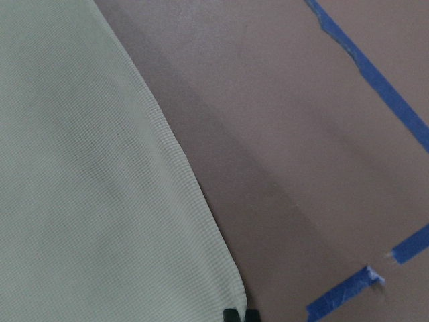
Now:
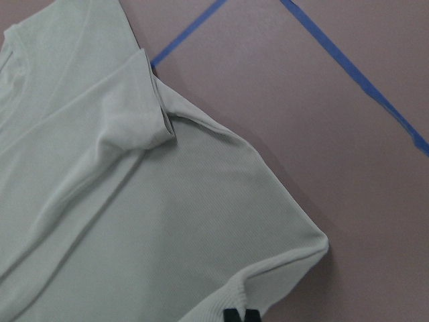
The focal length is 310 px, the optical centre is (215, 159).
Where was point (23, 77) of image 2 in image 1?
out of view
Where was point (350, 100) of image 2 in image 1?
out of view
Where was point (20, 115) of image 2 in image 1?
out of view
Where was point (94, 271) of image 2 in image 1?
out of view
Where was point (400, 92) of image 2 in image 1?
out of view
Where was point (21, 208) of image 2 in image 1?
out of view
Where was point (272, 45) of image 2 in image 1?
out of view
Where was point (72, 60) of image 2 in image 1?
out of view
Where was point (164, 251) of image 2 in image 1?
out of view
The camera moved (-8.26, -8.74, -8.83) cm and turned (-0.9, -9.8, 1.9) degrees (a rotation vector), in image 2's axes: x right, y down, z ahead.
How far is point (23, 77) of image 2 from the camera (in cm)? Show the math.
Match in image 1: out of view, so can't triangulate
Estimated depth ≈ 45.7 cm
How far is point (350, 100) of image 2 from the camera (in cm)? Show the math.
Match in image 1: out of view, so can't triangulate
Estimated depth ≈ 30.5 cm
